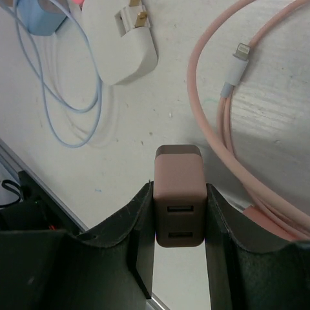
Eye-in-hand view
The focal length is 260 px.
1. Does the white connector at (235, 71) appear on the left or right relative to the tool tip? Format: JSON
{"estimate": "right"}
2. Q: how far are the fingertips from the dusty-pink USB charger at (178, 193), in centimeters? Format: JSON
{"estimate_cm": 2.9}
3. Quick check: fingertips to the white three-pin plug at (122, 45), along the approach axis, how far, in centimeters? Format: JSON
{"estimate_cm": 8.7}
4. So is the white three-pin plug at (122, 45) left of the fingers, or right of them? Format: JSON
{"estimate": "left"}
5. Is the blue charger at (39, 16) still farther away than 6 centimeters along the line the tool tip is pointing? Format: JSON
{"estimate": true}
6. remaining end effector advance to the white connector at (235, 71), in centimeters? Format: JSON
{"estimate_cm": 4.2}
